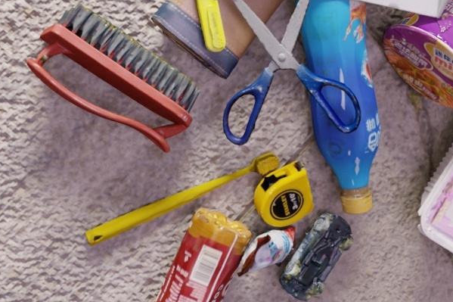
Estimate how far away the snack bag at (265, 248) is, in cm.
64.6
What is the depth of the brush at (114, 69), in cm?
58.8
